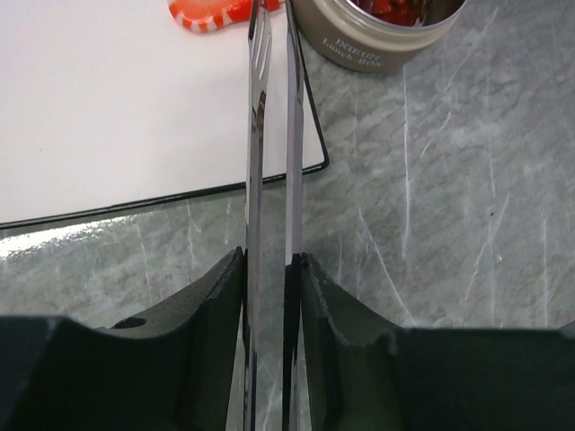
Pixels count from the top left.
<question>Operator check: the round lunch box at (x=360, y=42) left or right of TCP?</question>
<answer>Right, that's it.</answer>
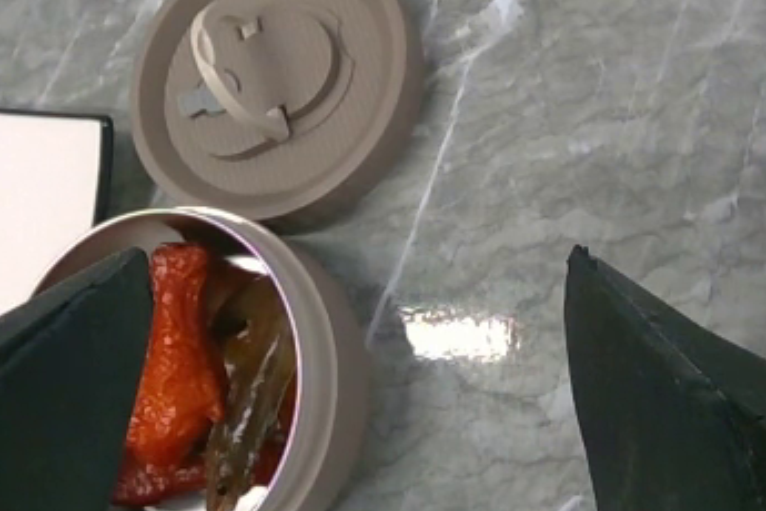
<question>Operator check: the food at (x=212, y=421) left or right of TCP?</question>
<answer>Left, that's it.</answer>
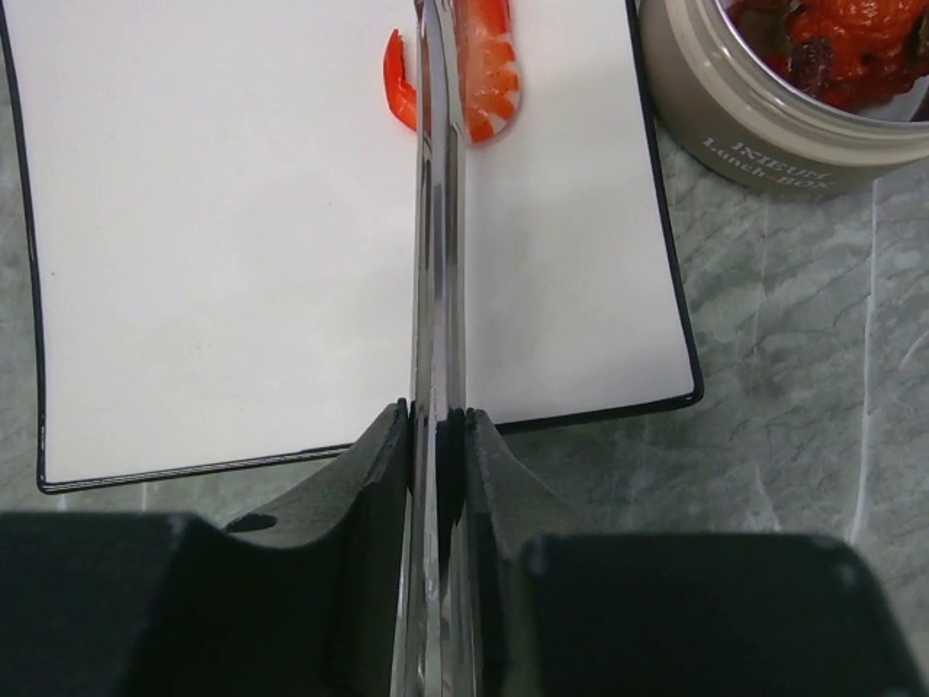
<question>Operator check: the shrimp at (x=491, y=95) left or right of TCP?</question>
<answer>Right, that's it.</answer>
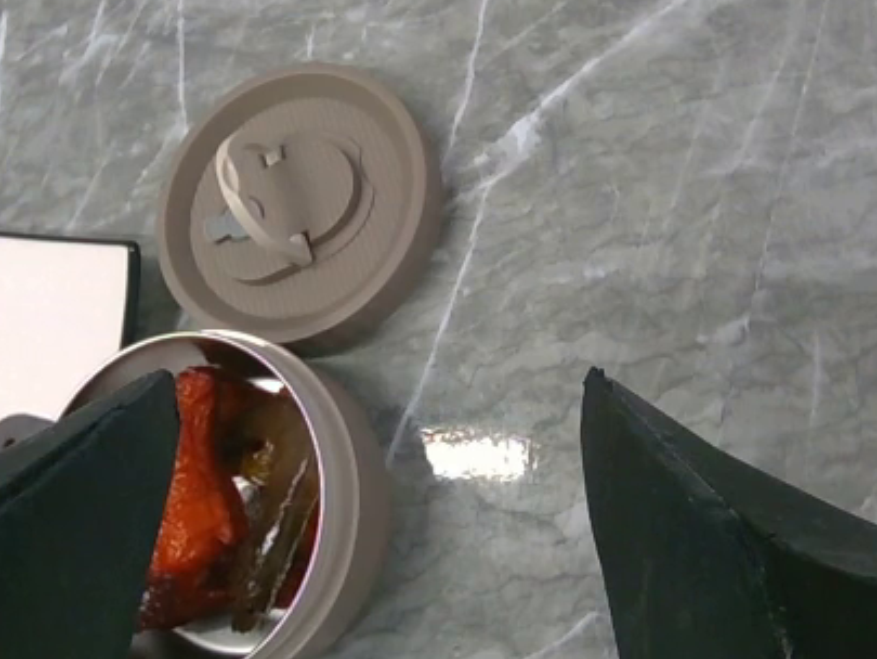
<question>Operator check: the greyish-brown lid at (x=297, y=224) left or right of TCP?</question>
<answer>Left, that's it.</answer>
